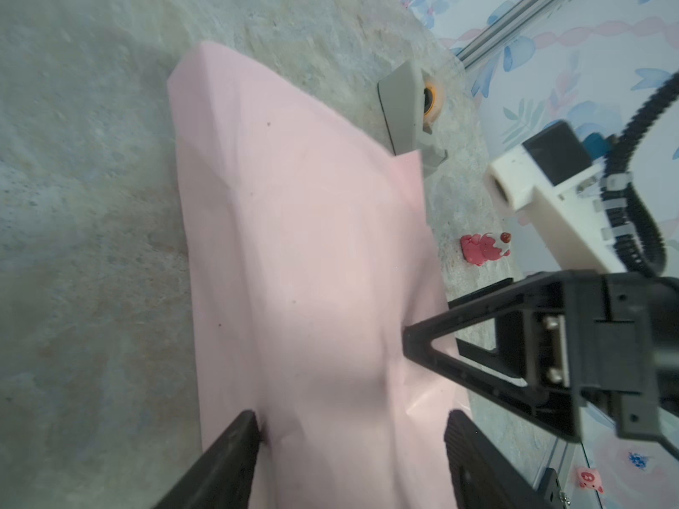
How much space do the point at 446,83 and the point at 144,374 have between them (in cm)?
59.6

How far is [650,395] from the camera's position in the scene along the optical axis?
0.367ft

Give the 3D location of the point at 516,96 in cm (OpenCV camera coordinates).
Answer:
(38.7, -32.3, 60.4)

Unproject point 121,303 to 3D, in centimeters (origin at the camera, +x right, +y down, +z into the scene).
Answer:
(-10.2, 2.2, 14.1)

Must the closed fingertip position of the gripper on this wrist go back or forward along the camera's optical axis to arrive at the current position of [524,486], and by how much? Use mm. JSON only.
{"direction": "back", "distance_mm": 34}

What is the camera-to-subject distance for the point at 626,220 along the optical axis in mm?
141

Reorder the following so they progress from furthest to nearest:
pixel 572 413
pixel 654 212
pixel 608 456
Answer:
pixel 608 456, pixel 654 212, pixel 572 413

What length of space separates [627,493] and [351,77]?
814mm

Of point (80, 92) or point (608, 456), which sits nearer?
point (80, 92)

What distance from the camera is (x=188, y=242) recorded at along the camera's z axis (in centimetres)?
15.5

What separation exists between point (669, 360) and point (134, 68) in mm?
306

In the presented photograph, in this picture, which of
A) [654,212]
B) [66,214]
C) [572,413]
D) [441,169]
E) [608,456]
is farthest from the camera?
[608,456]

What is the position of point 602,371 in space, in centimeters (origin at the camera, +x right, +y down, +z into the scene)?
(11.5, 4.8, 11.7)

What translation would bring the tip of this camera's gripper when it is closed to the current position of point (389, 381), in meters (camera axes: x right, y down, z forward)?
(0.018, 0.005, 0.039)

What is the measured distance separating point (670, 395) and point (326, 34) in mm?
373

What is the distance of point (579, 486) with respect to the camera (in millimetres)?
456

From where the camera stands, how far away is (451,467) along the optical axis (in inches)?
3.42

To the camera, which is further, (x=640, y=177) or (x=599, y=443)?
(x=599, y=443)

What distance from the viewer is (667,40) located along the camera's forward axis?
44.5 cm

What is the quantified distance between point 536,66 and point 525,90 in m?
0.044

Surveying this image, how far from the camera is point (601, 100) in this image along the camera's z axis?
1.664 feet

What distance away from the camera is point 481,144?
58.0cm

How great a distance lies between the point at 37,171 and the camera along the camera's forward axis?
5.27 inches

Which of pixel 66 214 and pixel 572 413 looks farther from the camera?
pixel 66 214

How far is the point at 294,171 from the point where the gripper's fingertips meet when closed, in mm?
94

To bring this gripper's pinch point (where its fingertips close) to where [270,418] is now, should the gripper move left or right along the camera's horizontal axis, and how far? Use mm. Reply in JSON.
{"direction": "left", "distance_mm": 29}

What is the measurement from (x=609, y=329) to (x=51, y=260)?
246 mm
